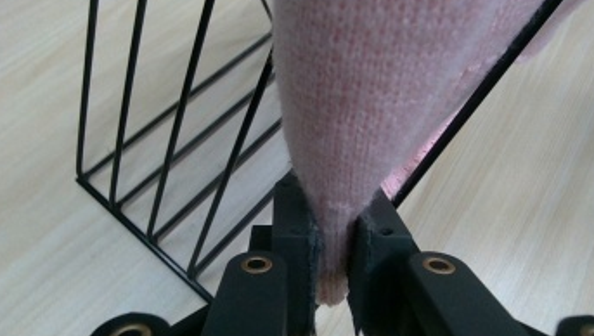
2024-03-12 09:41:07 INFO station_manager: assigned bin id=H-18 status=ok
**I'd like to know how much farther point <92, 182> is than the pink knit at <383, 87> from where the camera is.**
6.8 inches.

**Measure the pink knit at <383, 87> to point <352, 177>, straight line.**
0.8 inches.

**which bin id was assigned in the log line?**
the assigned bin id was H-18.

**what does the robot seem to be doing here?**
it seems to be moving a piece of pink knitted fabric into or out of a black wire basket.

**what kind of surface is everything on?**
a light wood-grain surface

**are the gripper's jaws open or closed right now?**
closed, pinching the fabric

